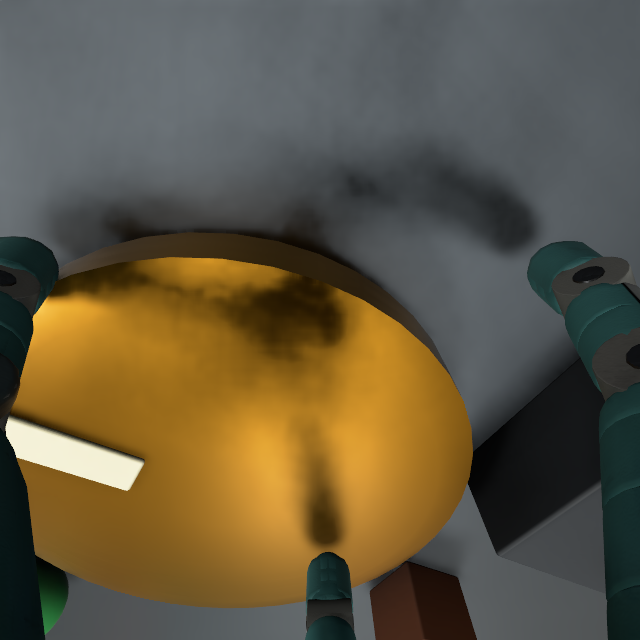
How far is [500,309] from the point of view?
0.606 feet

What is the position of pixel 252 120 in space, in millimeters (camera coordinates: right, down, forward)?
(-24, -70, 141)

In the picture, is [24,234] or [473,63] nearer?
[473,63]

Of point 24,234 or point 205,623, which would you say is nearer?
point 24,234

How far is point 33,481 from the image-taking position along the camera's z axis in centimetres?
18.0

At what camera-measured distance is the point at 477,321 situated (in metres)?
0.188

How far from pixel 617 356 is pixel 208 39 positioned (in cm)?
14.6

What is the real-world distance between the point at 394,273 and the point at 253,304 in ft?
0.220

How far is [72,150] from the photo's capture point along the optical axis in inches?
5.66

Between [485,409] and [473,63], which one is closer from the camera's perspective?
[473,63]

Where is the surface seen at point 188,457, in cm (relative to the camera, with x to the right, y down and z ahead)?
(-5.7, 6.0, 17.4)

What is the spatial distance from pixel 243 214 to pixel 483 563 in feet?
1.002

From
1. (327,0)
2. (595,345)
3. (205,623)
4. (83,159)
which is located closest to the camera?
(595,345)

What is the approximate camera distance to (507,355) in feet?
0.652

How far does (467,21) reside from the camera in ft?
0.421

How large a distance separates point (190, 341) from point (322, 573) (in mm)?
132

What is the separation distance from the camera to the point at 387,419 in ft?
0.551

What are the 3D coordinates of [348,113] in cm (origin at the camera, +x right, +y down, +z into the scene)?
(1.0, -7.3, 14.1)

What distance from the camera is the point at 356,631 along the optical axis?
0.350 meters

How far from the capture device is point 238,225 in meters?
0.160

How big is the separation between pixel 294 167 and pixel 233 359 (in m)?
0.075

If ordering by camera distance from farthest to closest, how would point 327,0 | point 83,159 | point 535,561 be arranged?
point 535,561
point 83,159
point 327,0

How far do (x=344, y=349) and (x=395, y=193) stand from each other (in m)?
0.064
